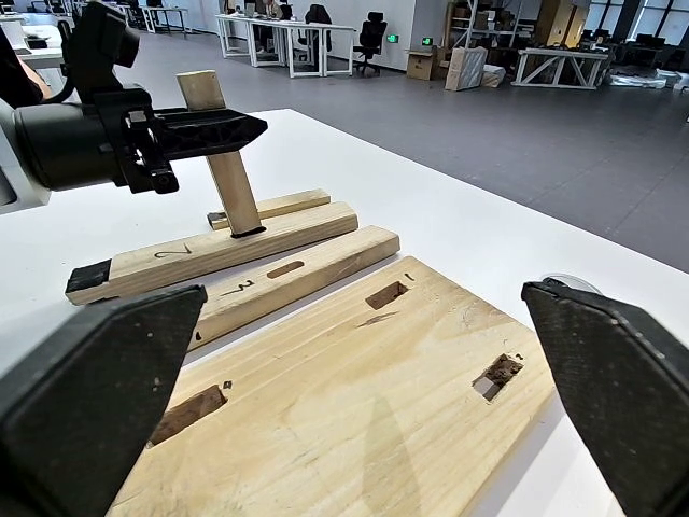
(1) Which one is more distant from the lens: the spot at <335, 186> or the spot at <608, 320>?
Solution: The spot at <335, 186>.
(2) Please compute the straight-line distance between the spot at <335, 186> and the spot at <256, 253>.
Solution: About 18.1 centimeters.
(3) How far is the spot at <598, 388> from where the picture was taken?
Solution: About 6.7 centimeters.
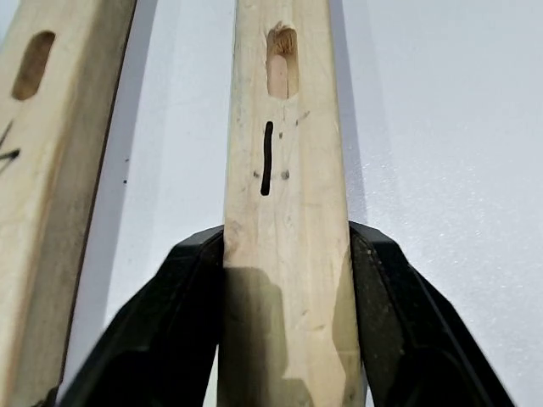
(4) Which one is more distant from the lens: the spot at <125, 150> or the spot at <18, 233>?
Solution: The spot at <125, 150>.
(5) Please compute the straight-line distance between the spot at <293, 64> and the spot at <120, 180>.
Solution: About 9.8 centimeters.
(6) How far is the spot at <35, 98> from where the picture was taken?
Solution: About 11.3 centimeters.
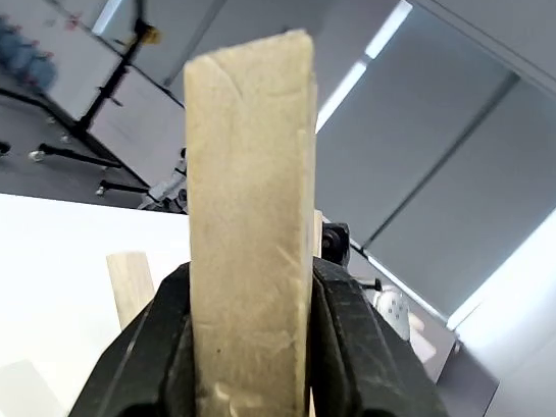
(7) Please compute the straight-line distance between the spot at <209, 363> and the spot at <231, 276>.
Solution: About 1.8 centimeters.
(8) How far is the spot at <209, 363> from where the picture was taken?
Solution: About 6.0 centimeters.
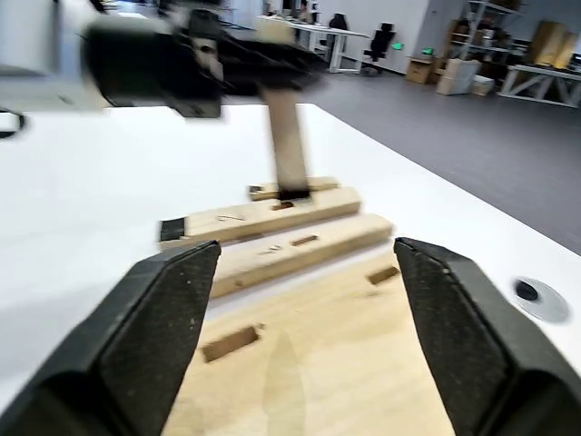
(9) Please compute the straight-line distance between the spot at <507, 272> and the spot at <172, 253>.
Solution: About 34.5 centimeters.
(10) How far is the spot at <507, 272> from where the picture was taken?
Solution: About 30.0 centimeters.
